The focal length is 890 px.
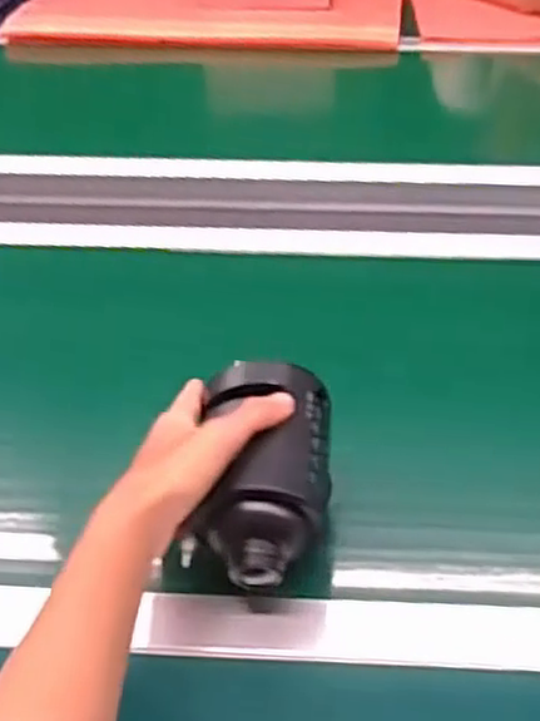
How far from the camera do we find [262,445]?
1.594 feet

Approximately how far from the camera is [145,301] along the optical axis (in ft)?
2.171

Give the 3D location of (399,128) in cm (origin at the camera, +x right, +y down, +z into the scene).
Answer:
(25.0, -43.8, 172.8)

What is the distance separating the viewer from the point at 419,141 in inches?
67.98

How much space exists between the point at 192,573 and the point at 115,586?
19.8 cm

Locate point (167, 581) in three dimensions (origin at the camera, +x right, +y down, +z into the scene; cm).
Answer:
(-6.6, 14.4, 57.4)

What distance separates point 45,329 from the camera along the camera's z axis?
653 millimetres

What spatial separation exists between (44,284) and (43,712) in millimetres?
387

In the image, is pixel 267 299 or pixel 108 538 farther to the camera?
pixel 267 299

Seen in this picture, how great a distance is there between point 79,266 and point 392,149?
120.0 centimetres

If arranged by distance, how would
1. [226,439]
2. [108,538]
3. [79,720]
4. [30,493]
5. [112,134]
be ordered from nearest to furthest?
1. [79,720]
2. [108,538]
3. [226,439]
4. [30,493]
5. [112,134]

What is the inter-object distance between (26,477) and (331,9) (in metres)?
0.954

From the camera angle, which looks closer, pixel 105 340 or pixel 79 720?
pixel 79 720

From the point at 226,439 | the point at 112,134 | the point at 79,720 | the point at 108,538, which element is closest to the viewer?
the point at 79,720

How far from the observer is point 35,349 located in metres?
0.652

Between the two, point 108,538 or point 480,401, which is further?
point 480,401

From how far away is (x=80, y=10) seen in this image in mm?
1388

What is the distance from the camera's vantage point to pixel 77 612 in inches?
14.30

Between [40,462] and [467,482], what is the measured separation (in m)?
0.312

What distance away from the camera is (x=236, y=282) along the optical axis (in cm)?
67.0

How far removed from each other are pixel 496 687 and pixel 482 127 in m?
1.393

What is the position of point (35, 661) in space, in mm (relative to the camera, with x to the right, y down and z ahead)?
(-88, 115, 339)

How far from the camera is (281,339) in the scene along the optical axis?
675mm
